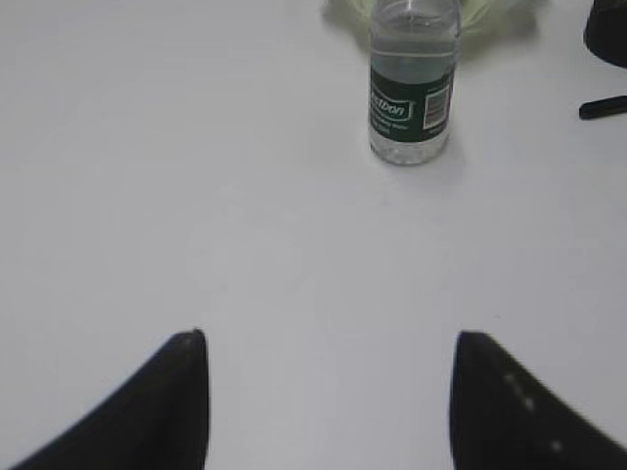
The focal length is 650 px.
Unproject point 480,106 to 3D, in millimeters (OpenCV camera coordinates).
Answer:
(131, -101, 511)

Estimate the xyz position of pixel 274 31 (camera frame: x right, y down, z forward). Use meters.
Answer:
(-0.036, -0.185, 0.585)

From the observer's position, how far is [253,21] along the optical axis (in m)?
0.59

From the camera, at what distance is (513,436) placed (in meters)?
0.09

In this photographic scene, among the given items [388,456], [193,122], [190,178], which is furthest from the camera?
[193,122]

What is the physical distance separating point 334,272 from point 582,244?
6.34 inches

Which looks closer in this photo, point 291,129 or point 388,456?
point 388,456

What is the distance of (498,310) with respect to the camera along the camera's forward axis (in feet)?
1.30

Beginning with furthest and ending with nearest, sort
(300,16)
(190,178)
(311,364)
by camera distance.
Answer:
1. (300,16)
2. (190,178)
3. (311,364)

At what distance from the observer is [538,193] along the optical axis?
0.45 metres

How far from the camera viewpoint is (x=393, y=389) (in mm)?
367

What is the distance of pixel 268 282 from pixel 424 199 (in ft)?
0.41

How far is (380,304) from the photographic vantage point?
0.40m

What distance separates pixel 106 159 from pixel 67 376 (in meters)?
0.18

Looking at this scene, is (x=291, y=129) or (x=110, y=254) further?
(x=291, y=129)

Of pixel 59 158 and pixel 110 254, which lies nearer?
pixel 110 254

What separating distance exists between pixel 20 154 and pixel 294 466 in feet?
1.04

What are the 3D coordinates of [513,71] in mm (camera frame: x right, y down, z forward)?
(165, -135, 536)

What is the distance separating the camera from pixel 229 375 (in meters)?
0.38

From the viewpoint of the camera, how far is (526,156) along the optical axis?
1.558 ft

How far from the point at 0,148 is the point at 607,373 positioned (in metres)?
0.45

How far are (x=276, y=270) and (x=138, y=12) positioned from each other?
0.33 metres

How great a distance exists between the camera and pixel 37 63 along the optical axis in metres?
0.57
